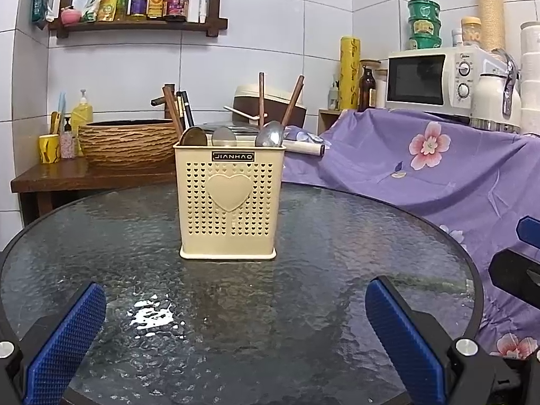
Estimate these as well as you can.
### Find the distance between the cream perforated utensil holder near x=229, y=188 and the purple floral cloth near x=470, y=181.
69.5 cm.

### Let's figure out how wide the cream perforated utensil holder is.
13.2 cm.

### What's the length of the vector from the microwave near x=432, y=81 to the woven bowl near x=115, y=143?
111.3 cm.

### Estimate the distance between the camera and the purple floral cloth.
70.3 cm.

